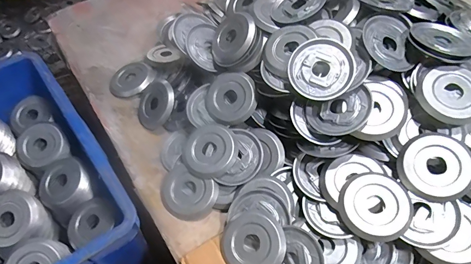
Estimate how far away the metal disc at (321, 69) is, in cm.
45.4
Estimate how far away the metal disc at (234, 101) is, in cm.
52.5
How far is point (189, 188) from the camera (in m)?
0.48
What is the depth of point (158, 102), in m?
0.57
